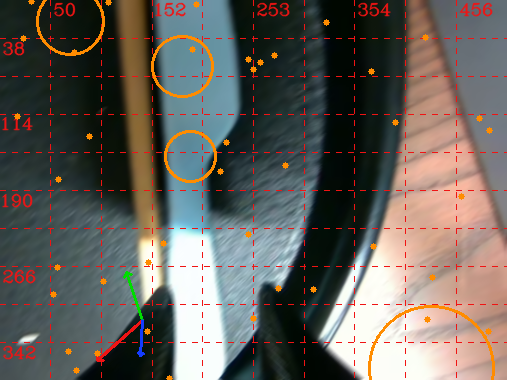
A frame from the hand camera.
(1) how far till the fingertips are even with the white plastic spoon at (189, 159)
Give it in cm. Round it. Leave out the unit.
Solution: 3
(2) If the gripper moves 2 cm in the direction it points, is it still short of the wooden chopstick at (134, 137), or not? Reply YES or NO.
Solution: YES
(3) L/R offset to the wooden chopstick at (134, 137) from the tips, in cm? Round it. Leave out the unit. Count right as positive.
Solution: -3
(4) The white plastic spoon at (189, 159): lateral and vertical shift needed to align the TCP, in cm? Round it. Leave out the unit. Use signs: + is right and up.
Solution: (-1, 3)
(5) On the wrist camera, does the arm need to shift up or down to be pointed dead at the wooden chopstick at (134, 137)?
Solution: up
